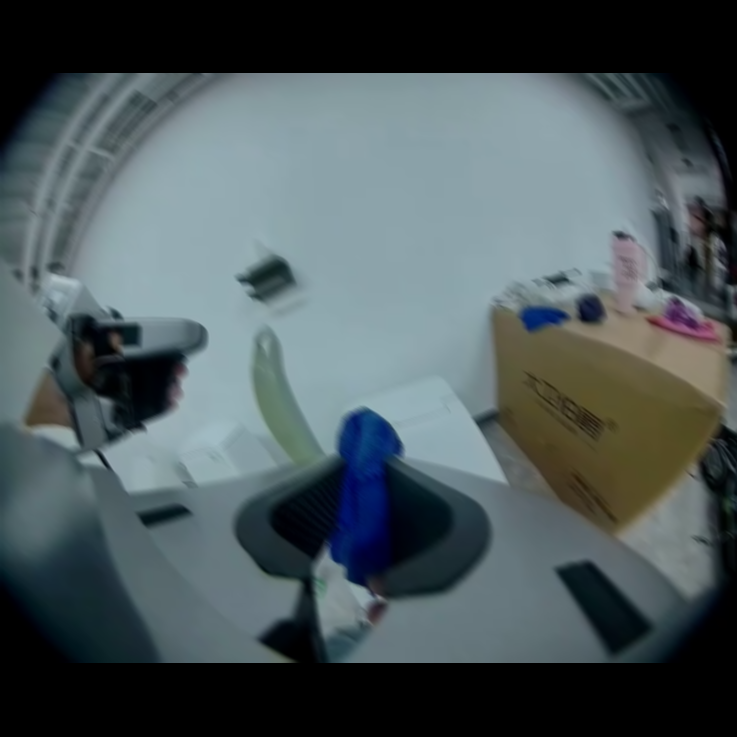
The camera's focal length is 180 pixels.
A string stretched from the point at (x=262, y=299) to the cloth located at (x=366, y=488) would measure 0.750 m.
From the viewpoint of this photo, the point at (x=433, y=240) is 0.576 m away.
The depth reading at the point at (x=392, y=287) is 0.640 m.
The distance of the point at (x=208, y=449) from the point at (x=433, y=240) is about 1.174 m.
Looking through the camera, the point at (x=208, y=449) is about 0.556 m away.
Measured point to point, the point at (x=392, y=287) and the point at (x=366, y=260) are 0.133 m apart.
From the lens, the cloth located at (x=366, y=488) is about 0.090 m away.
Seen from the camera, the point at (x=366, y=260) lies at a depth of 0.600 m.
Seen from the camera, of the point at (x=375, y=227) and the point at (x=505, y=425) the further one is the point at (x=505, y=425).
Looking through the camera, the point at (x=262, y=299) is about 0.630 m away.
